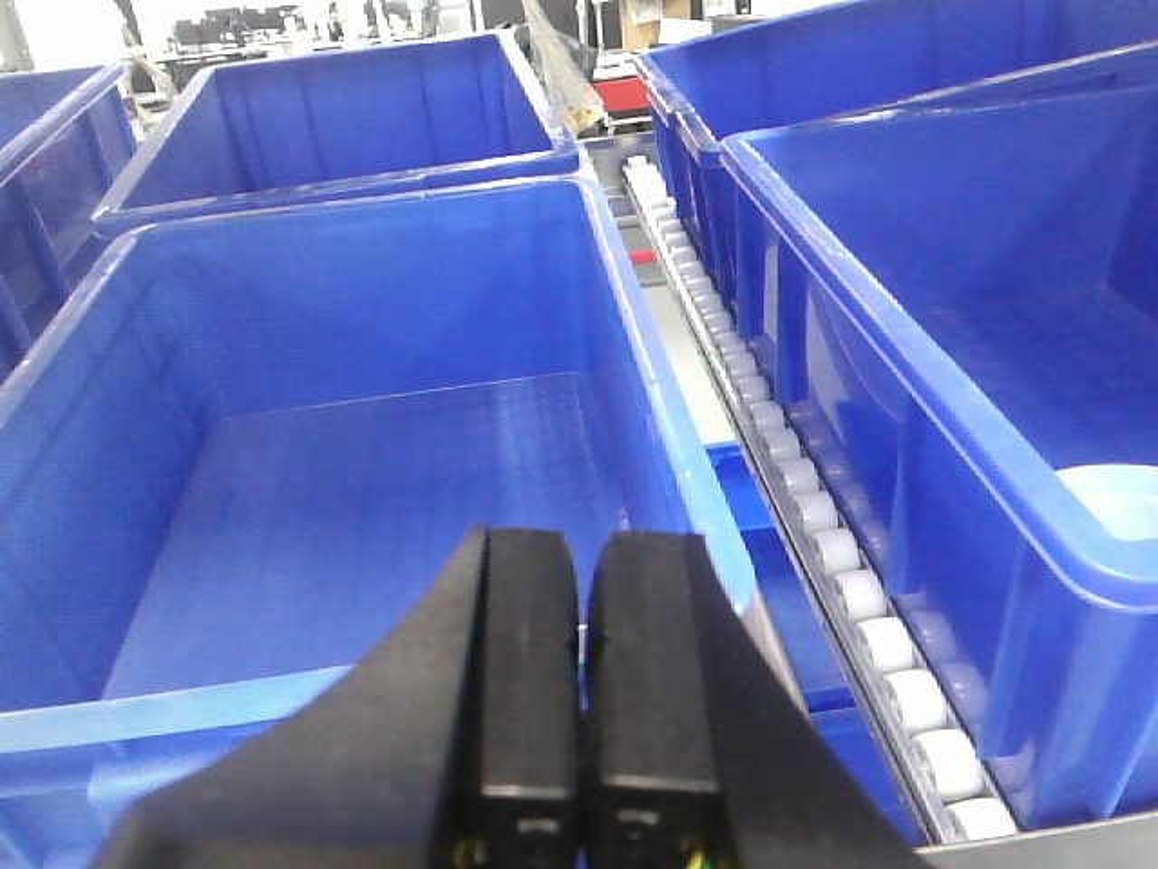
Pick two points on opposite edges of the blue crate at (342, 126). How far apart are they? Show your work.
Real span ≈ 34.3 cm
Endpoints: (139, 155), (545, 98)
Apparent span = sqrt((545 - 139)^2 + (155 - 98)^2) = 410 px
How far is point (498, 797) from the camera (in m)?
0.079
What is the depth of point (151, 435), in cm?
57.2
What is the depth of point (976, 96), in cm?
66.2
